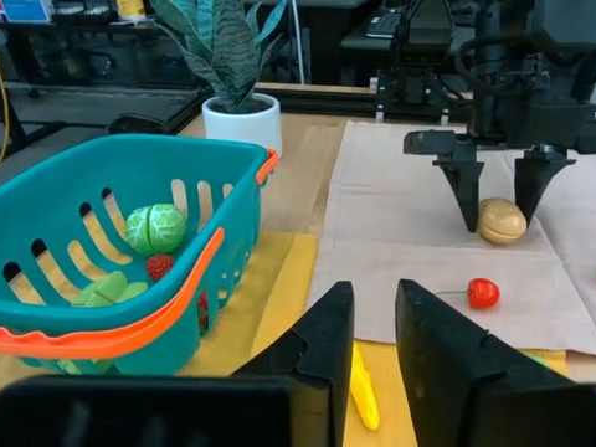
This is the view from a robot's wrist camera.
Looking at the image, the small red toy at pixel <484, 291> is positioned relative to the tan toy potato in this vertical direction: down.
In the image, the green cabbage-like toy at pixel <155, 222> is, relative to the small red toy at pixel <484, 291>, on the left.
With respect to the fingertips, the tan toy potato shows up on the right side of the frame.
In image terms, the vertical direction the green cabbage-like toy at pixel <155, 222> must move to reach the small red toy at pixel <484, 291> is down.
